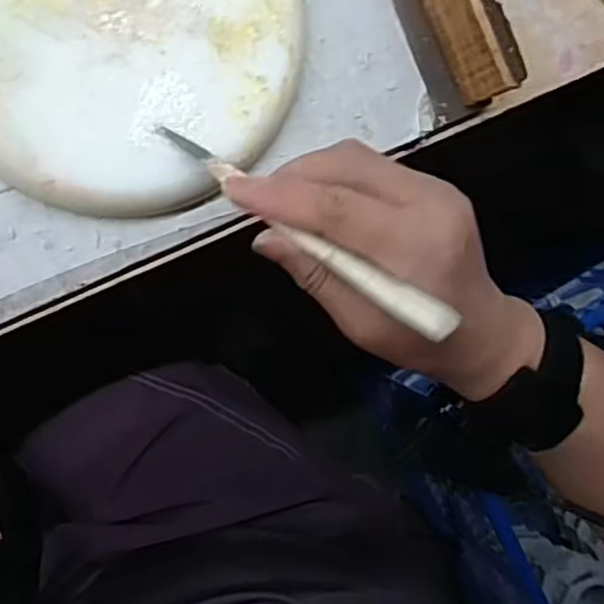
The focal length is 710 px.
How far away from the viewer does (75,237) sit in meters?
0.32

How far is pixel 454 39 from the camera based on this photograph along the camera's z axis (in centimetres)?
33.5

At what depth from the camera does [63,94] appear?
0.969ft

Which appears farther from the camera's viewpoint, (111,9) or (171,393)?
(171,393)

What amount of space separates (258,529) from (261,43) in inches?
10.81

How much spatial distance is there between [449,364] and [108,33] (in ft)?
0.66

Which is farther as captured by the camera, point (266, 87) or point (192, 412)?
point (192, 412)

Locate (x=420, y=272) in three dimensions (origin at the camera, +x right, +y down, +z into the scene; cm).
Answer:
(4.4, -1.1, 26.9)

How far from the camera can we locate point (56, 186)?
0.30 metres

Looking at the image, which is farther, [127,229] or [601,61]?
[601,61]

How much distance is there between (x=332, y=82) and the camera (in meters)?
0.34

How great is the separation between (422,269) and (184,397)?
0.795 ft

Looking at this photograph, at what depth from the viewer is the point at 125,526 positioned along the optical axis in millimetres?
452

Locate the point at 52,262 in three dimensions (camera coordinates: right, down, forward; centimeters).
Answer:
(-11.3, -1.8, 31.5)

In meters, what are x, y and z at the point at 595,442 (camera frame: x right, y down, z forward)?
(0.135, 0.064, 0.343)

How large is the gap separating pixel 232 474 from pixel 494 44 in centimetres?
29.3

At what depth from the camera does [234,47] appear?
310 mm

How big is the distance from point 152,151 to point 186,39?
5.2 cm

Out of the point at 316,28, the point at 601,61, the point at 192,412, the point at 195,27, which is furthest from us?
the point at 192,412

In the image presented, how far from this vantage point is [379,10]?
0.34 metres

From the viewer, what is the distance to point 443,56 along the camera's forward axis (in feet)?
1.14

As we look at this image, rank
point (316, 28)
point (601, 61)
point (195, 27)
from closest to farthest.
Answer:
point (195, 27) < point (316, 28) < point (601, 61)

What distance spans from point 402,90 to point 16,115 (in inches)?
7.15
